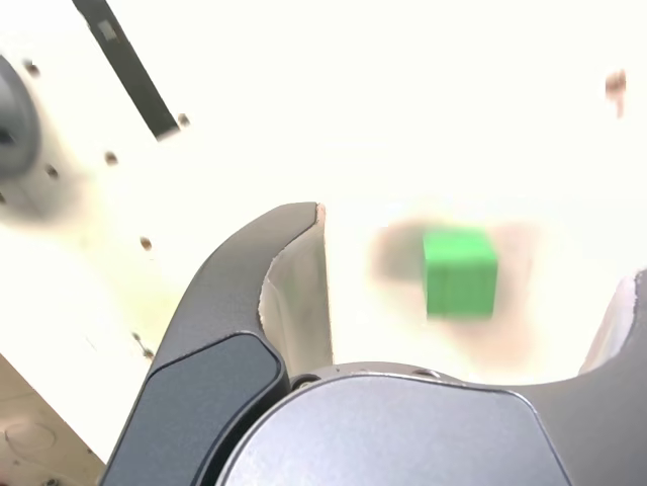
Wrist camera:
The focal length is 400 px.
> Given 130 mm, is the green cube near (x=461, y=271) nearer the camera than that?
No.
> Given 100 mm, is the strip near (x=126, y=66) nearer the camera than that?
No.
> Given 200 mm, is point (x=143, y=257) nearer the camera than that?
No.
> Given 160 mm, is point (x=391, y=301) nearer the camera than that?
No.
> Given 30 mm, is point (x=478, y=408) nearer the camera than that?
No.
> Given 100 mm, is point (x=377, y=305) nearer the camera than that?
No.
